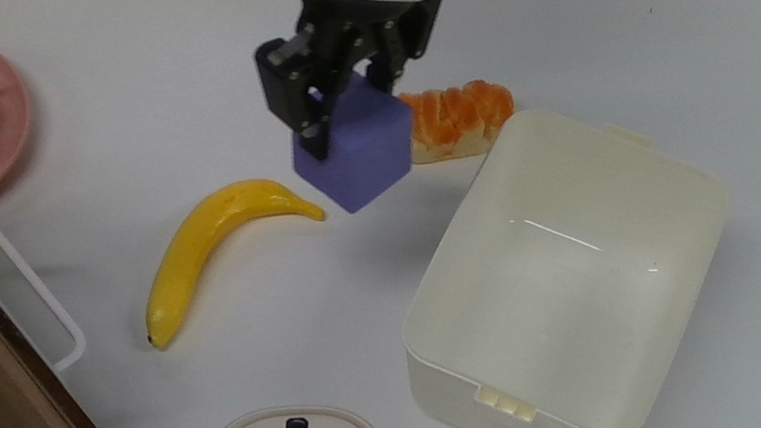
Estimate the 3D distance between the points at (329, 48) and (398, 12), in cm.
4.9
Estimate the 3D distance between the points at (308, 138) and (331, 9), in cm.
10.8
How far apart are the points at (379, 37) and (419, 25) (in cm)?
4.0
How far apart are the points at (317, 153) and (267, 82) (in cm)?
7.6
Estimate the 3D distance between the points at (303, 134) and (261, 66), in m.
0.070
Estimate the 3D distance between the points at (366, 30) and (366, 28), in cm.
0.2
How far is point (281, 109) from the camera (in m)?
0.665
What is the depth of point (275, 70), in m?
0.620
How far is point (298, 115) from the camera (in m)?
0.658
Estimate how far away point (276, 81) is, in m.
0.631
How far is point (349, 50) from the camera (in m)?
0.640
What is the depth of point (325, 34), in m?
0.623
